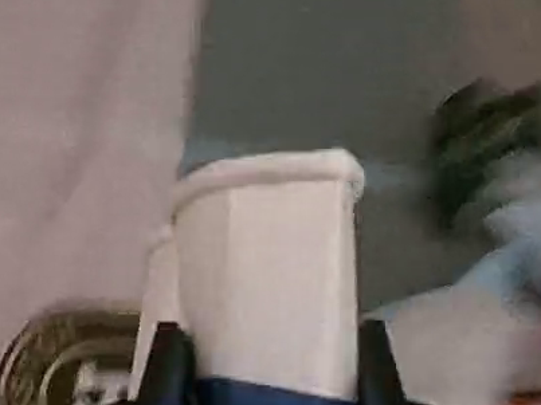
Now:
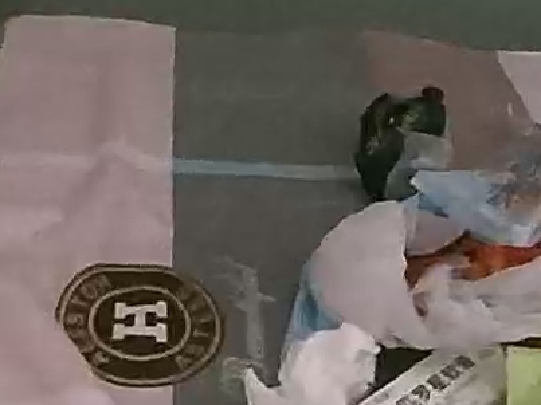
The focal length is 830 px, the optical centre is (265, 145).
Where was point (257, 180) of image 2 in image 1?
hidden
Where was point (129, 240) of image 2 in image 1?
[112, 266]
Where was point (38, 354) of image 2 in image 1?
out of view
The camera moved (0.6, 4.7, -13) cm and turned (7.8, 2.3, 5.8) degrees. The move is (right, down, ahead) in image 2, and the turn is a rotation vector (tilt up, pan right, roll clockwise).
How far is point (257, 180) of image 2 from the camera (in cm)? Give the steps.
In image 1: hidden, so can't triangulate
Depth by eye: about 49.8 cm
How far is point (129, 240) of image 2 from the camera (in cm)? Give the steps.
In image 1: (112, 266)
Lens distortion: small
Without the rotation = (112, 266) rotated by (-7.8, -2.3, -5.8) degrees = (91, 403)
Parallax in y = 403 - 240 = 163 px
Pixels from centre = 403 - 145 = 258 px
Depth = (focal length * move down - pixels from centre * move ahead) / parallax = (830 * 4.7 - 258 * (-13)) / 163 = (3901 - (-3354)) / 163 = 7255 / 163 = 44.5 cm
